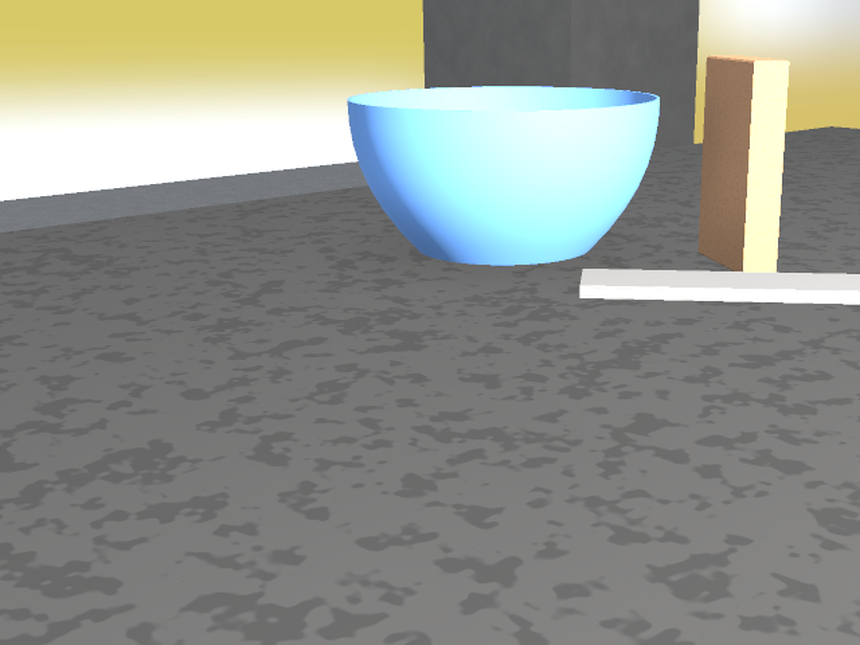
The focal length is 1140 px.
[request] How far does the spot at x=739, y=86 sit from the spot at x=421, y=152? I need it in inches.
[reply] 5.4
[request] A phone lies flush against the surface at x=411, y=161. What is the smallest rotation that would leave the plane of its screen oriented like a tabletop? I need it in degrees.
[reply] 76
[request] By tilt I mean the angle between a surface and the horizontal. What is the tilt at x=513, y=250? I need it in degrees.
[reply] 49
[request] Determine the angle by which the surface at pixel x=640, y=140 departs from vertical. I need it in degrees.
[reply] 9
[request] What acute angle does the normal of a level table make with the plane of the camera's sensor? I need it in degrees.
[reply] 16
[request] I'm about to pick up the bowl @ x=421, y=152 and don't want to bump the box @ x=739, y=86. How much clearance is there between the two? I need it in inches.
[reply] 0.8
